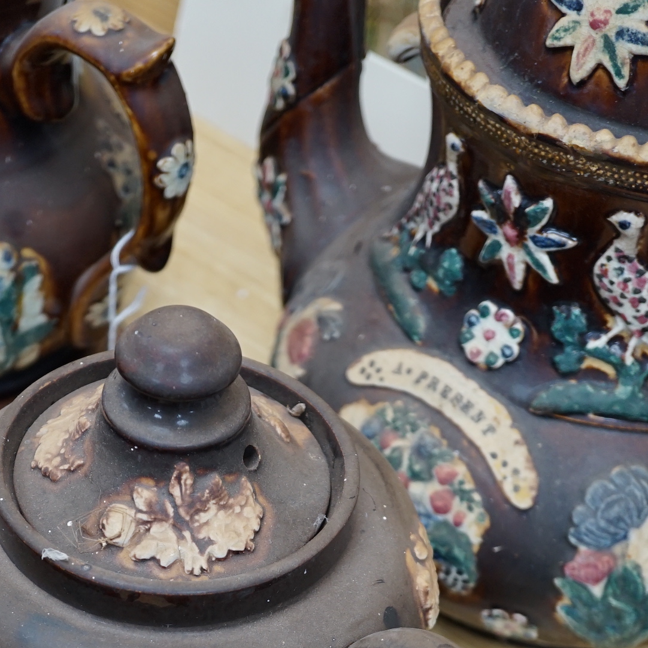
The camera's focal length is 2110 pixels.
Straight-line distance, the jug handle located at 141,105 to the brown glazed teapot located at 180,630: 22.1 cm.
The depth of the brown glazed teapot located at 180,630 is 60.1 cm.
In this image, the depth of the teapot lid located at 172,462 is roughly 60.6 cm.
